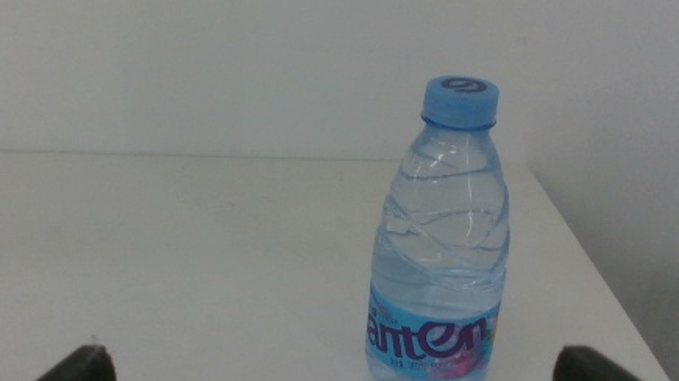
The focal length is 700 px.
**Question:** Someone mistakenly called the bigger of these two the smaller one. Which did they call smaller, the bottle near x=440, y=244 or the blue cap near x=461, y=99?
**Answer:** the bottle

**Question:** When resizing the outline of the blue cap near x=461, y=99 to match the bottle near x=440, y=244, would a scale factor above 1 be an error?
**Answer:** no

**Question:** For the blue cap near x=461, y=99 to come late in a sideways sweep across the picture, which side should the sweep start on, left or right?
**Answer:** left

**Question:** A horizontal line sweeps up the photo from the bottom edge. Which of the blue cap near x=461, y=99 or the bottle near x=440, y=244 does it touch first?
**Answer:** the bottle

